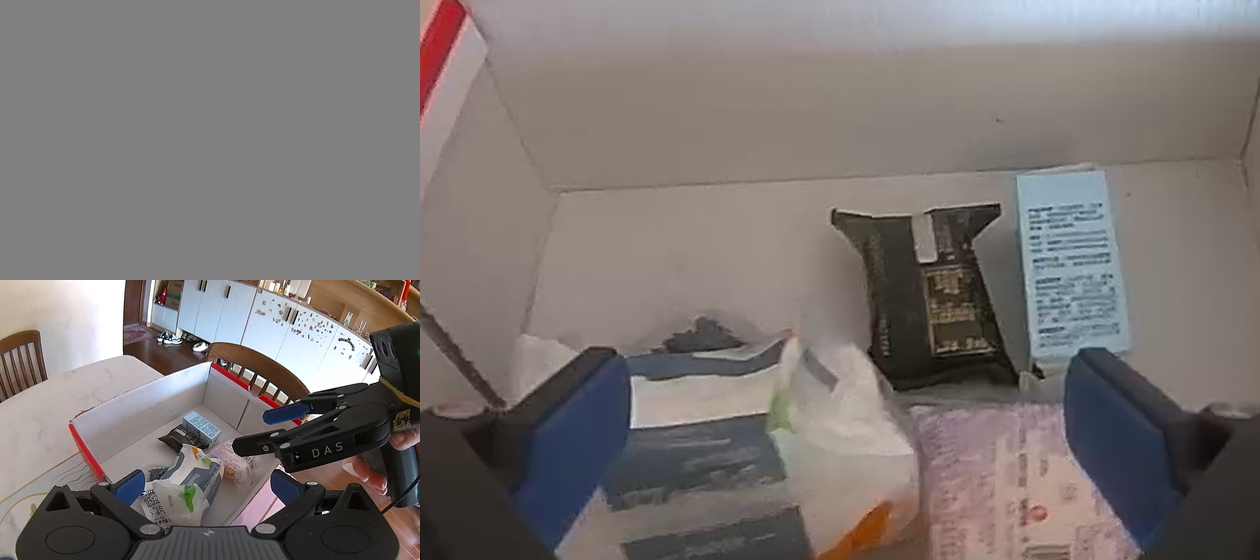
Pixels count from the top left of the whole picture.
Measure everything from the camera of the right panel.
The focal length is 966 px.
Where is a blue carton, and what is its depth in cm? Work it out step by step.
Location: (1074, 274)
Endpoints: (1022, 273), (1120, 263)
Span in the image = √((1120 − 1022)² + (273 − 263)²) = 99 px
Real span ≈ 3.1 cm
Depth = focal length × real span / span in the image = 966 × 3.1 / 99 = 30.2 cm
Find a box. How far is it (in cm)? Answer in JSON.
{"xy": [874, 36], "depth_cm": 31.6}
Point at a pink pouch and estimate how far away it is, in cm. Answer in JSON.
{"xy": [1030, 520], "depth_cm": 22.6}
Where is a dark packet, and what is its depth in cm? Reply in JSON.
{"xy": [933, 294], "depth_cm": 29.4}
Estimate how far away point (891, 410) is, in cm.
25.6
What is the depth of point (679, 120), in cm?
34.8
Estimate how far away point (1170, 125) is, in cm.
33.6
